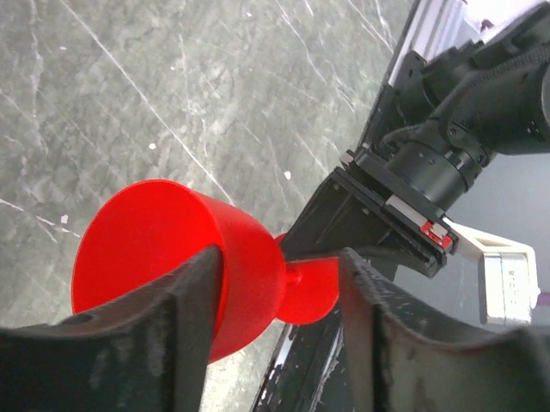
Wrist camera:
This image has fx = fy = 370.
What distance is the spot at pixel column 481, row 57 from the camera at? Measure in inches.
Roughly 10.9 inches.
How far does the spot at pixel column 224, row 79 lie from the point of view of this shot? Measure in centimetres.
Roughly 45.5 centimetres from the viewpoint.
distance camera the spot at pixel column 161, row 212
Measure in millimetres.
180 millimetres.
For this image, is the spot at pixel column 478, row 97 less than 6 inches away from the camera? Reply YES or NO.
NO
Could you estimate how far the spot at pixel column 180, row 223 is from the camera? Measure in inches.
Its depth is about 7.3 inches.
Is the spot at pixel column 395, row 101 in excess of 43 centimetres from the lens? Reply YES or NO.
YES
